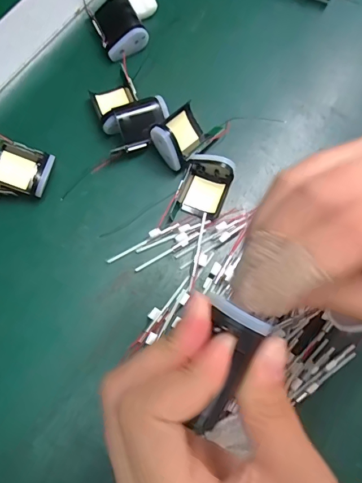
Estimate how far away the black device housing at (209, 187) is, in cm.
29.7
